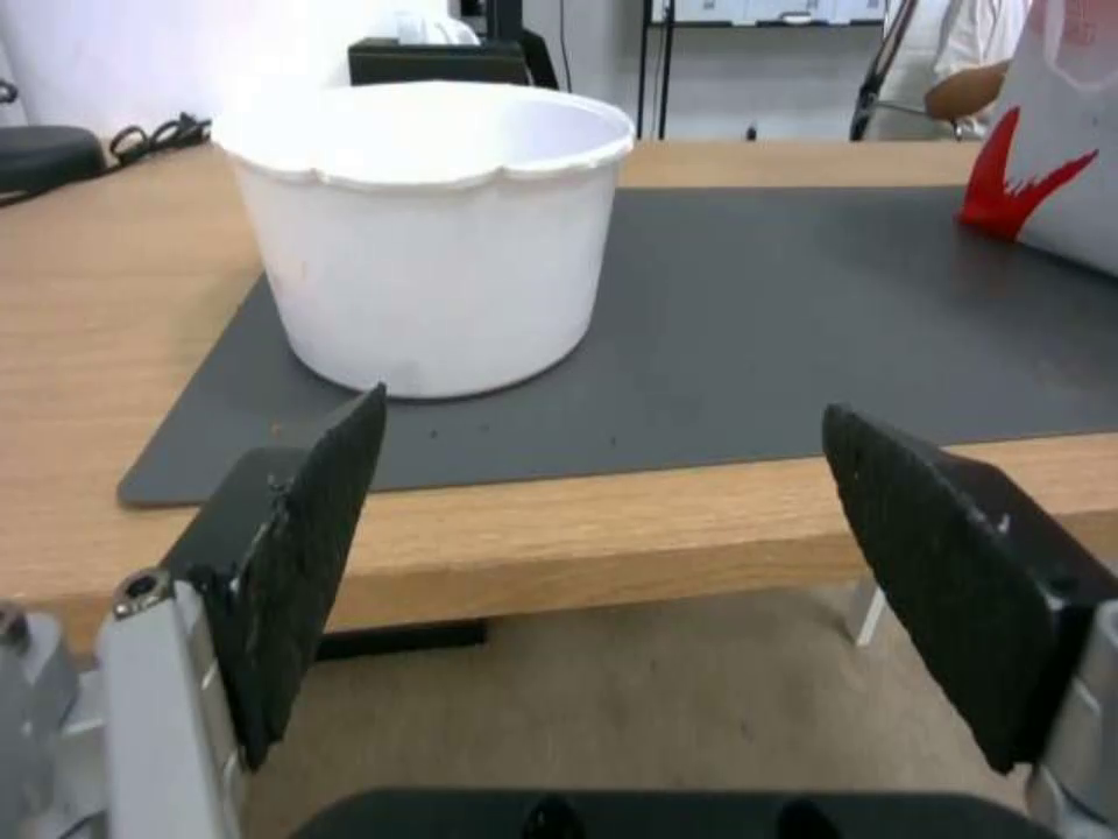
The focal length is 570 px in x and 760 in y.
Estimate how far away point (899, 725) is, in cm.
107.1
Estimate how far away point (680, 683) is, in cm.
111.7
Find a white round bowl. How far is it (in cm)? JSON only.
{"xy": [429, 217], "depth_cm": 24.6}
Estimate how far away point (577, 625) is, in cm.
121.5
